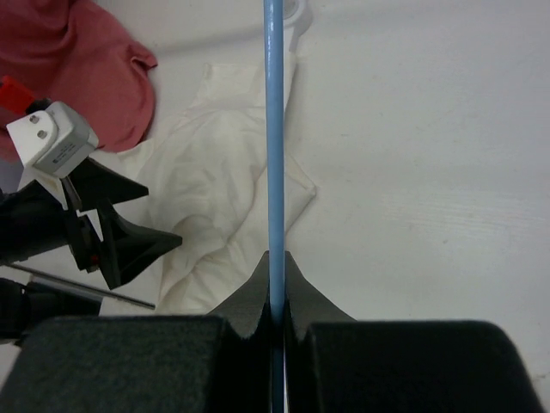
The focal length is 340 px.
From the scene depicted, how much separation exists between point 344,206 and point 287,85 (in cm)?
19.9

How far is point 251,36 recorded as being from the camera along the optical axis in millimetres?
550

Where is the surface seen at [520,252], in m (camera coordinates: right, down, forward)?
(0.245, 0.042, 0.343)

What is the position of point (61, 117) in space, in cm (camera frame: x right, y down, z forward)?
(-15.8, -6.7, 23.9)

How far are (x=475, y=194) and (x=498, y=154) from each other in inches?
1.99

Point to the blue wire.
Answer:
(275,130)

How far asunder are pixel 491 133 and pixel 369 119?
0.14m

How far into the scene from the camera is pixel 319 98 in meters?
0.48

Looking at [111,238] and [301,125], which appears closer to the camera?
[111,238]

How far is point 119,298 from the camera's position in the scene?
1.761 feet

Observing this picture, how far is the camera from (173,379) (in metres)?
0.03

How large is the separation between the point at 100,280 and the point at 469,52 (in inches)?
25.17

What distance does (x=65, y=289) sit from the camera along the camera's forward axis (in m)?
0.58

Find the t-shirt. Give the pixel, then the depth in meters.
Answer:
(223, 198), 0.429 meters

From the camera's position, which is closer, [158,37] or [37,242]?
[37,242]

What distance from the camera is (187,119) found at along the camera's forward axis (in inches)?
21.04

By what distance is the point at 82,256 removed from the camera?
0.31 metres

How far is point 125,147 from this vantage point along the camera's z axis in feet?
1.96

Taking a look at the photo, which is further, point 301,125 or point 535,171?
point 301,125
